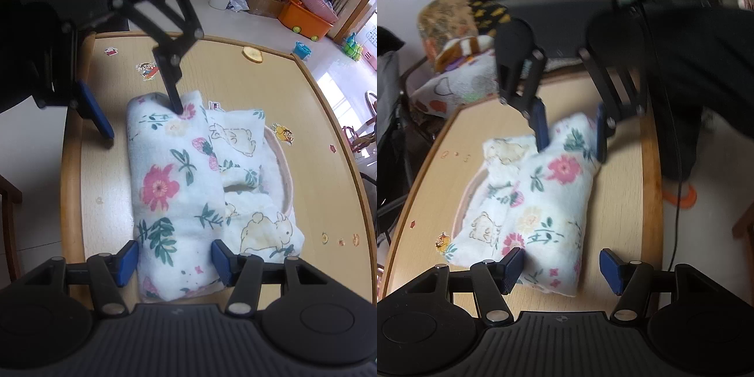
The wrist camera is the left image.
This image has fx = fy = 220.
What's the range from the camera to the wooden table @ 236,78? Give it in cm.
Roughly 28.2cm.
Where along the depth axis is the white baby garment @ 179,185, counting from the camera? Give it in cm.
Close to 15.5cm.
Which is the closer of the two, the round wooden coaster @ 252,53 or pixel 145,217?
Pixel 145,217 is closest.
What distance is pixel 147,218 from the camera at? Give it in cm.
Pixel 147,218 sits about 15.1cm away.
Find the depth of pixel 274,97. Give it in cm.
Roughly 28.6cm.
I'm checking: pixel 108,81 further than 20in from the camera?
no
